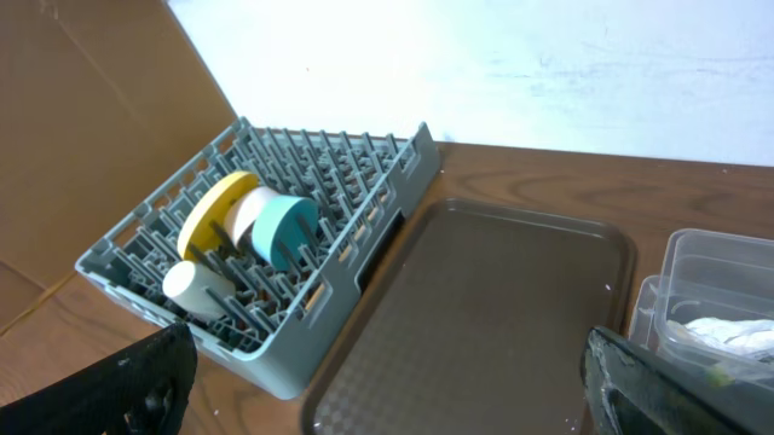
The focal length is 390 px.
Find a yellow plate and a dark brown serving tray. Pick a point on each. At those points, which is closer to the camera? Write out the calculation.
Yellow plate: at (237, 183), depth ≈ 60.9 cm
Dark brown serving tray: at (455, 361), depth ≈ 46.1 cm
Depths: 46.1 < 60.9
Answer: dark brown serving tray
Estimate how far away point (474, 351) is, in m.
0.464
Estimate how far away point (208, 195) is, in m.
0.587
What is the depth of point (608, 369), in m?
0.084
